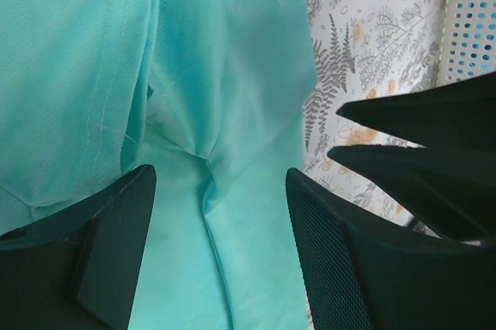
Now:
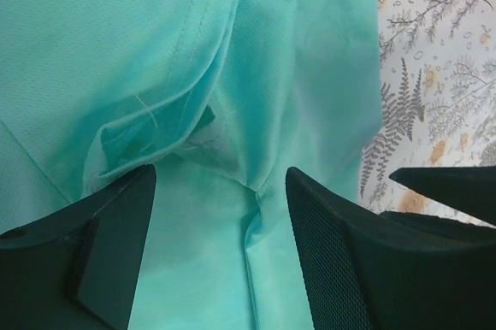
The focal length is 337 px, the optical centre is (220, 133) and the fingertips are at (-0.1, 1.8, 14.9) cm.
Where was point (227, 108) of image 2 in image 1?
[166, 80]
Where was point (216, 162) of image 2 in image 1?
[162, 136]
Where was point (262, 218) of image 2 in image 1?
[215, 184]
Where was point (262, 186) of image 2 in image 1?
[211, 153]
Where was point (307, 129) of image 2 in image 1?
[247, 91]
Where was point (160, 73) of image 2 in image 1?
[92, 51]
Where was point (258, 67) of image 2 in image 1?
[191, 36]
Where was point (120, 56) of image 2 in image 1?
[44, 39]
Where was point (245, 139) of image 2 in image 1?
[188, 110]
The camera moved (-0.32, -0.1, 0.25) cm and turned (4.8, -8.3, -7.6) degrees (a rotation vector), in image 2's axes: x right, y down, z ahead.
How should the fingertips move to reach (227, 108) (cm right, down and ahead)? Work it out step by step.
In image 1: (166, 80)
Lens distortion: small
Without the rotation = (166, 80) rotated by (-4.8, 8.3, 7.6) degrees = (221, 106)
Parallax in x = 221 - 227 = -6 px, too small to triangulate
Depth ≈ 16.1 cm
Right of the camera = (x - centre x) × depth / focal length = (227 - 220) × 16.1 / 337 = 0.3 cm
Down from the camera = (y - centre y) × depth / focal length = (108 - 133) × 16.1 / 337 = -1.2 cm
Offset = (right, down, depth) - fingertips = (0.3, -1.2, 16.1) - (-0.1, 1.8, 14.9) = (0.4, -3.0, 1.2) cm
Would the fingertips close on that exact spot? no
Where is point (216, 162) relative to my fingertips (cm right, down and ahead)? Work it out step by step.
In image 1: (162, 136)
Lens distortion: small
Without the rotation = (162, 136) rotated by (-4.8, 8.3, 7.6) degrees = (209, 160)
Parallax in x = 209 - 216 = -7 px, too small to triangulate
Depth ≈ 16.7 cm
Right of the camera = (x - centre x) × depth / focal length = (216 - 220) × 16.7 / 337 = -0.2 cm
Down from the camera = (y - centre y) × depth / focal length = (162 - 133) × 16.7 / 337 = 1.4 cm
Offset = (right, down, depth) - fingertips = (-0.2, 1.4, 16.7) - (-0.1, 1.8, 14.9) = (-0.1, -0.4, 1.8) cm
Would the fingertips close on that exact spot? maybe
